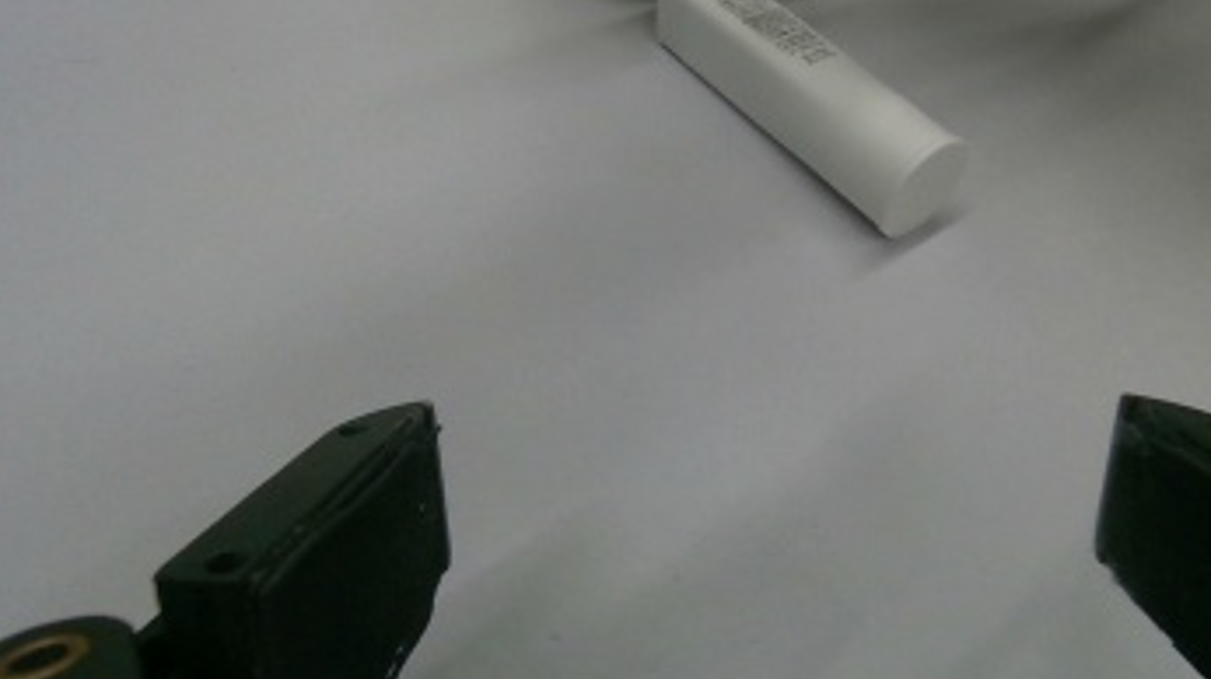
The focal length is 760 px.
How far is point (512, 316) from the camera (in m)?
0.147
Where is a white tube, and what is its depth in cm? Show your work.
Position in the image: (855, 131)
Edge pixels: (771, 132), (836, 49)
Apparent size = √((836 − 771)² + (132 − 49)²) = 105 px
Real size ≈ 2.3 cm
Distance = focal length × real size / apparent size = 760 × 2.3 / 105 = 16.6 cm
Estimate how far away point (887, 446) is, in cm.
13.9
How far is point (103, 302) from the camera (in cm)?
13.9
